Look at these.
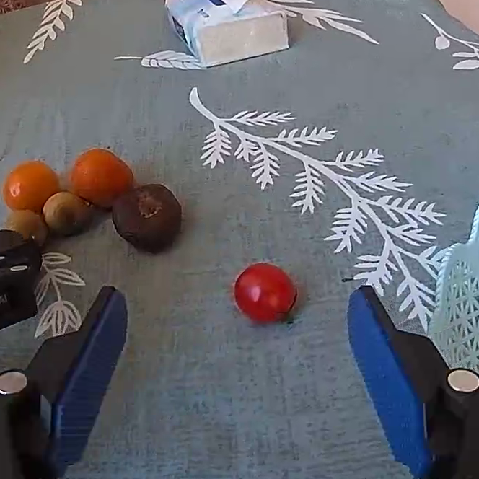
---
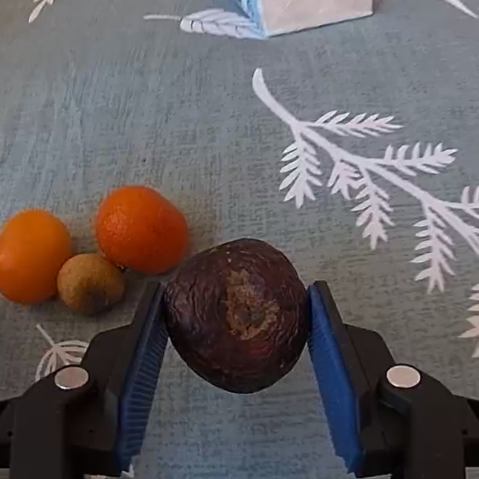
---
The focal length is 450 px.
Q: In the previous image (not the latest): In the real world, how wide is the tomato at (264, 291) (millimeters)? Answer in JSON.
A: {"value_mm": 30}
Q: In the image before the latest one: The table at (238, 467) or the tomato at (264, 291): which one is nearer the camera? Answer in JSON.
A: {"value": "table"}
